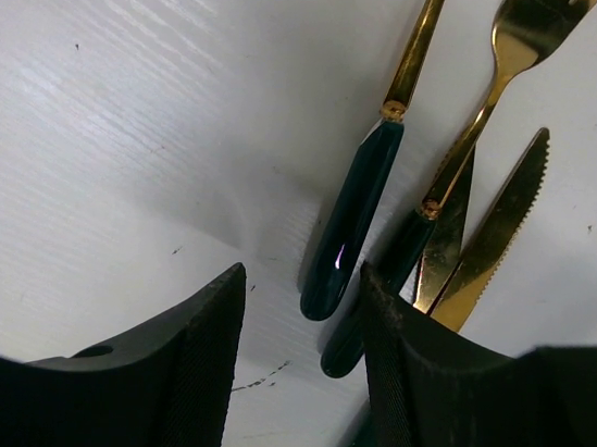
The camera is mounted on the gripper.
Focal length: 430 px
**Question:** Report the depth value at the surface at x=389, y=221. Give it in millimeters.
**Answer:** 153 millimeters

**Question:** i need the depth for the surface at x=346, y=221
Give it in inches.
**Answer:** 5.6 inches

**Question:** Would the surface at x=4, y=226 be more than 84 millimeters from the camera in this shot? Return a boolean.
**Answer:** true

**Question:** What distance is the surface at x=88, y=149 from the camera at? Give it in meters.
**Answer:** 0.139 meters

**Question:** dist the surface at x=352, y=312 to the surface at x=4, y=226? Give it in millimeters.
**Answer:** 130 millimeters

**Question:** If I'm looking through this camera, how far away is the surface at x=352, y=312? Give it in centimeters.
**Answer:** 16.8 centimeters

